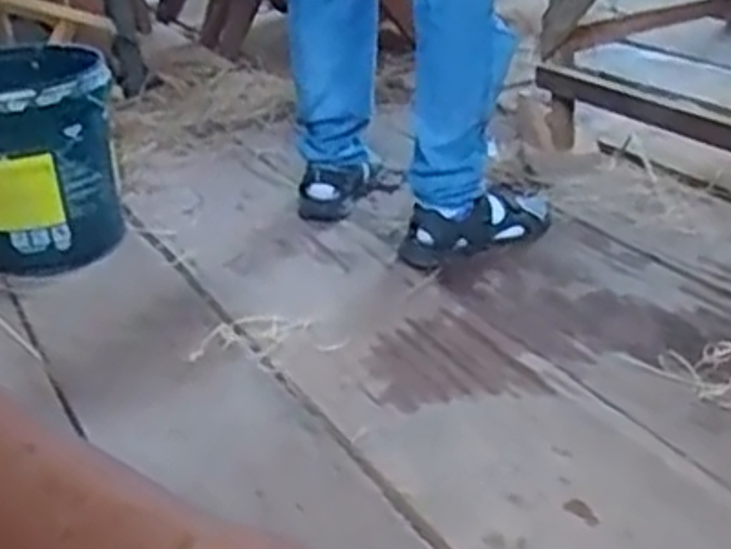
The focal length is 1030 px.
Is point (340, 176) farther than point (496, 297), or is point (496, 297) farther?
point (340, 176)

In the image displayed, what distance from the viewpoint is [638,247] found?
1.654 m

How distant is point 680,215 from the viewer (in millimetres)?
1713

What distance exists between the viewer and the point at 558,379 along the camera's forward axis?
1.344 metres

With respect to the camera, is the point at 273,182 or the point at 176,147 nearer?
the point at 273,182

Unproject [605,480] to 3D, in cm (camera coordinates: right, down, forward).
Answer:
(27.4, 23.5, 114.8)

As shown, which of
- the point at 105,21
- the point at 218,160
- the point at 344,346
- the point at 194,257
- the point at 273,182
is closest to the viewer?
the point at 344,346

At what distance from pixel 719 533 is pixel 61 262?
1.222 metres

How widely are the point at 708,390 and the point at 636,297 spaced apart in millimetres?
275

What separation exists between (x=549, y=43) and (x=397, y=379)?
0.903 m

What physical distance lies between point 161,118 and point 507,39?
42.80 inches

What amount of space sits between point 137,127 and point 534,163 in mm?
958

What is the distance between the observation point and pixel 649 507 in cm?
109.7

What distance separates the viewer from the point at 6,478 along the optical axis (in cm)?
35.3

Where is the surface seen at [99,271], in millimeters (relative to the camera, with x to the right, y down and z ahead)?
(-463, -4, 1865)

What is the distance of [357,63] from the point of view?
5.936 feet

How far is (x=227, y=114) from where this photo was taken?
2466mm

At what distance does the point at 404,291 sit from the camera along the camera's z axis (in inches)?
63.61

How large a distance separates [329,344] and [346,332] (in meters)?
0.042

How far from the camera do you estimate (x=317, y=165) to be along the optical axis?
6.129 feet

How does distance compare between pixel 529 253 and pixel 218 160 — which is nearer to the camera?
pixel 529 253

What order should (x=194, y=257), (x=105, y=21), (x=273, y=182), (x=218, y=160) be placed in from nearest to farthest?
1. (x=194, y=257)
2. (x=273, y=182)
3. (x=218, y=160)
4. (x=105, y=21)

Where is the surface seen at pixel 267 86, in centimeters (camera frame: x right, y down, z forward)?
(-23.6, -45.7, 256.8)
